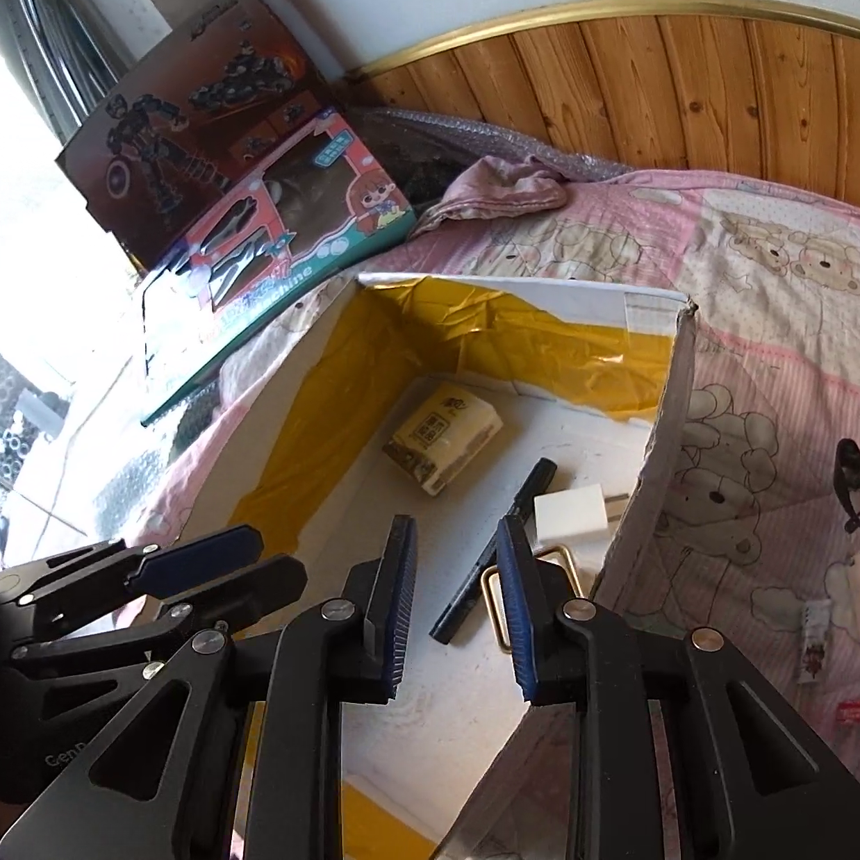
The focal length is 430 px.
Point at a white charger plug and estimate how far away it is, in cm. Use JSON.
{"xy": [572, 513], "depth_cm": 23.9}
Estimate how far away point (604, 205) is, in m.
0.420
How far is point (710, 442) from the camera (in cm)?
24.3
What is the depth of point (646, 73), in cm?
31.1
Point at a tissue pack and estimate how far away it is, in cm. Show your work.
Location: (443, 437)
Endpoints: (406, 472), (479, 398)
Size in the image = sqrt((479 - 406)^2 + (472 - 398)^2) = 104 px
Physical size: about 7.4 cm
Distance = focal length * physical size / size in the image = 430 * 7.4 / 104 = 30.6 cm
